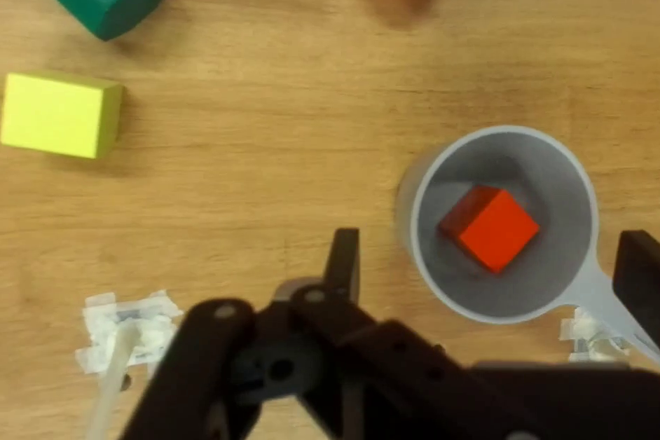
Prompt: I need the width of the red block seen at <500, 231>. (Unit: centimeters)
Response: 4.0 cm

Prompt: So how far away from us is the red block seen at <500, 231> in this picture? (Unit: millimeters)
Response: 247 mm

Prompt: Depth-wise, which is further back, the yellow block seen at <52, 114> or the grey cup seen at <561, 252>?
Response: the grey cup

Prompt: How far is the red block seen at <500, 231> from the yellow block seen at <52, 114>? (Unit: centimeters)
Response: 19.8 cm

